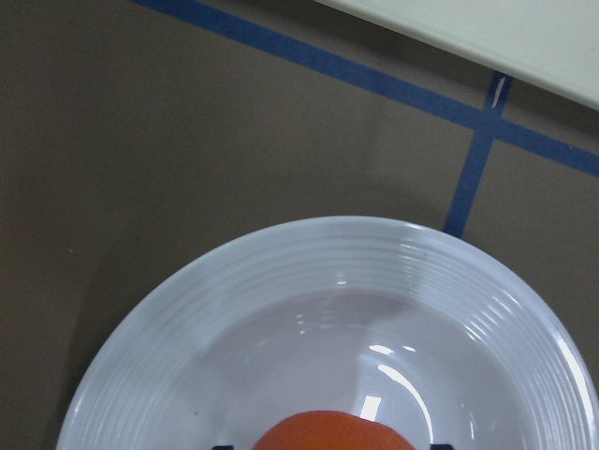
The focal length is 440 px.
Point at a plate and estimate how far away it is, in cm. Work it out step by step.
Position in the image: (384, 321)
Endpoints: (113, 333), (566, 333)
Size in pixels = 566 - 113 = 453 px
True size ≈ 17.6 cm
Distance from the camera = focal length * true size / size in pixels = 440 * 17.6 / 453 = 17.1 cm
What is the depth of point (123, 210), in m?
0.188
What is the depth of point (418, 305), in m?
0.175
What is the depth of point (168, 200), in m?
0.190
